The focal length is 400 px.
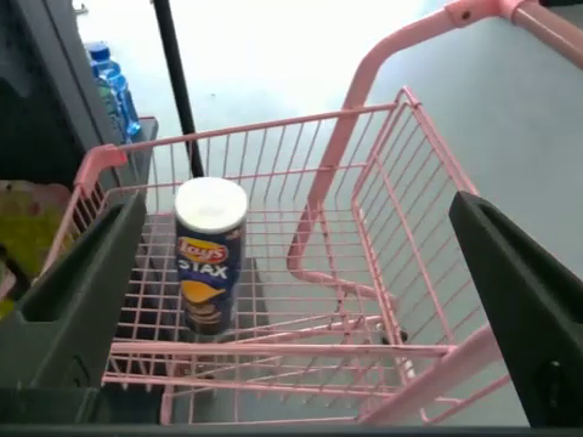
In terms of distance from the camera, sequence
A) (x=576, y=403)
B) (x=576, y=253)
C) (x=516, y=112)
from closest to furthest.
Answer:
1. (x=576, y=403)
2. (x=576, y=253)
3. (x=516, y=112)

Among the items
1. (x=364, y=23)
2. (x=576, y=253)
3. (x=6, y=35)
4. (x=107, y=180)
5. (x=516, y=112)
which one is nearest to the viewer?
(x=6, y=35)

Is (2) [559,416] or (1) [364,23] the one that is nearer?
(2) [559,416]

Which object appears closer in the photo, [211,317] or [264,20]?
[211,317]

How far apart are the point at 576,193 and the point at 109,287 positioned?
1.864 metres

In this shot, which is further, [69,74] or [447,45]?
[447,45]

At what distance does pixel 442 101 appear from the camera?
6.446 ft

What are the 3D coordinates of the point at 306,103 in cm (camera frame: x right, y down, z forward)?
(7.3, -55.7, 195.0)

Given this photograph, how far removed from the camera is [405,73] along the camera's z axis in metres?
2.137

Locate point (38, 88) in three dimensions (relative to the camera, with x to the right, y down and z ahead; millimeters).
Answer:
(-294, -152, 445)

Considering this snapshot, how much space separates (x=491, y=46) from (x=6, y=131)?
2.558 metres

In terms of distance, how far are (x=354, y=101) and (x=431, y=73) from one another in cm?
178.1

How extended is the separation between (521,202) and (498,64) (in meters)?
1.028

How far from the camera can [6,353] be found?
6.6cm

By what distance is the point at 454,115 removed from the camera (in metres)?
1.892

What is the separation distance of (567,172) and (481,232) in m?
1.878

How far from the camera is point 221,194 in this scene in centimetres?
36.6

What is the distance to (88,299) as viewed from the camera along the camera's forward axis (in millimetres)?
83

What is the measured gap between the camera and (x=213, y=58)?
7.338 ft

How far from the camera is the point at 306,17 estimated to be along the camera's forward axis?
2.569 metres

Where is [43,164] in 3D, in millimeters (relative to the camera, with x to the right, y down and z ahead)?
(-332, -72, 513)

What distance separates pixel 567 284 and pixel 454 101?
2.090 m

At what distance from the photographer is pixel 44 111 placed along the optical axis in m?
0.466
